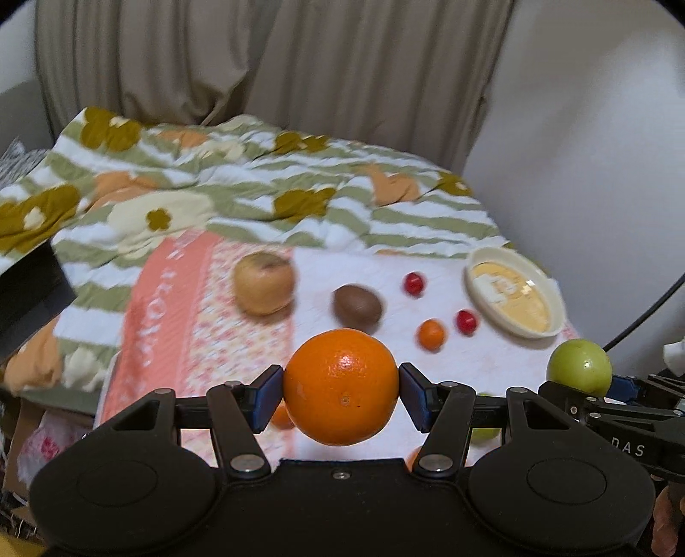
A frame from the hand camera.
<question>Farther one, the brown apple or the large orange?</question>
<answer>The brown apple</answer>
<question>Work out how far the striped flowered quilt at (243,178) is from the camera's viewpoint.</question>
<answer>85.8 cm</answer>
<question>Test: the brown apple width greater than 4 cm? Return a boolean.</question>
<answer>True</answer>
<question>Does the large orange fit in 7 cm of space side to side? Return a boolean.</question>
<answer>True</answer>
